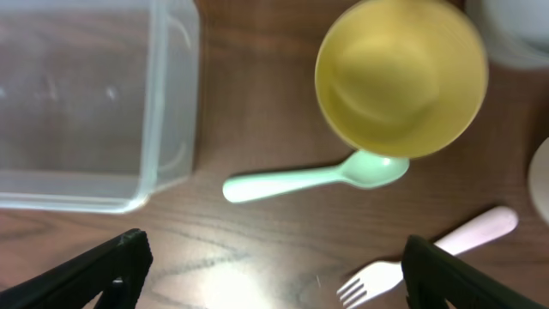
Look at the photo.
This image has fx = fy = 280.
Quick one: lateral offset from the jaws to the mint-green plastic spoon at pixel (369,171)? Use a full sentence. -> The lateral shift required before the jaws line up with the mint-green plastic spoon at pixel (369,171) is 8.2 cm right.
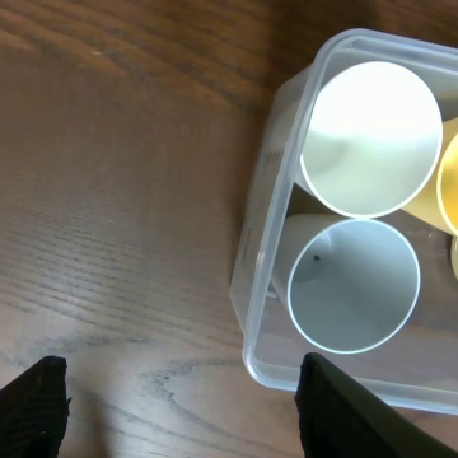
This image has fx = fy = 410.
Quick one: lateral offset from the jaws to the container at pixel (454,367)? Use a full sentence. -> The lateral shift required before the jaws line up with the container at pixel (454,367) is 23.7 cm right.
